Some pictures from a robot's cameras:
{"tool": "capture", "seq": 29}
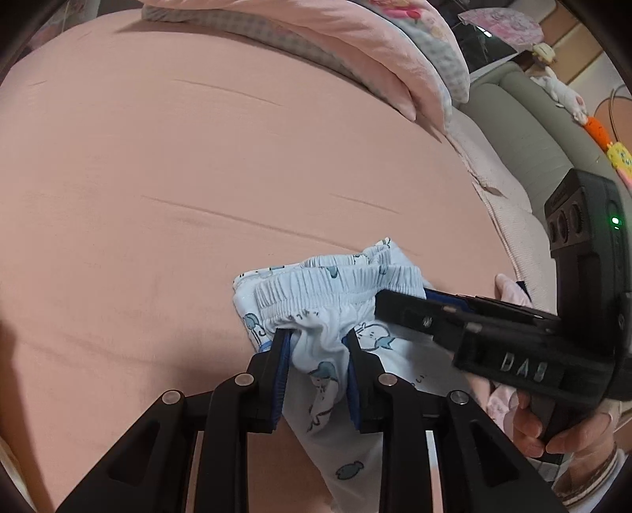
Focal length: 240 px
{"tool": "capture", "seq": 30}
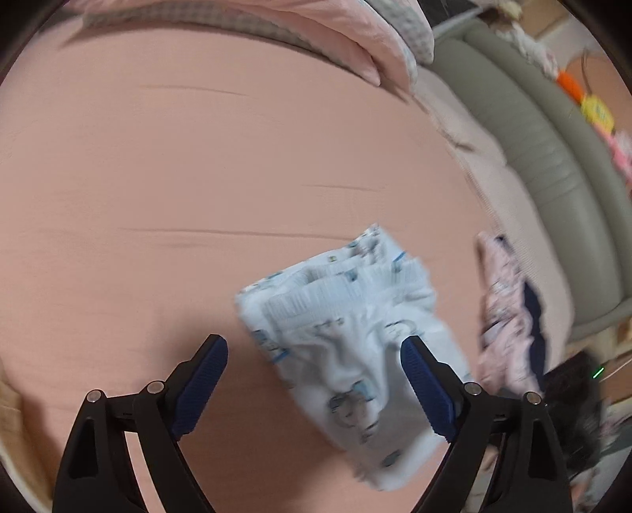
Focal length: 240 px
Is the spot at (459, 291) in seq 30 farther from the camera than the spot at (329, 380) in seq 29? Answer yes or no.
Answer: yes
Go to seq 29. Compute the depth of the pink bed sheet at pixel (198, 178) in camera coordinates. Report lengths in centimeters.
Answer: around 16 cm
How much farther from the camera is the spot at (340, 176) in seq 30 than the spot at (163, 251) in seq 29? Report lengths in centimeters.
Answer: 12 cm
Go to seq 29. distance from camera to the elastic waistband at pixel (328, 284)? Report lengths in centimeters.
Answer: around 15 cm
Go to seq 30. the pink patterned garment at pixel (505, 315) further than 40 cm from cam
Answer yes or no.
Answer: no
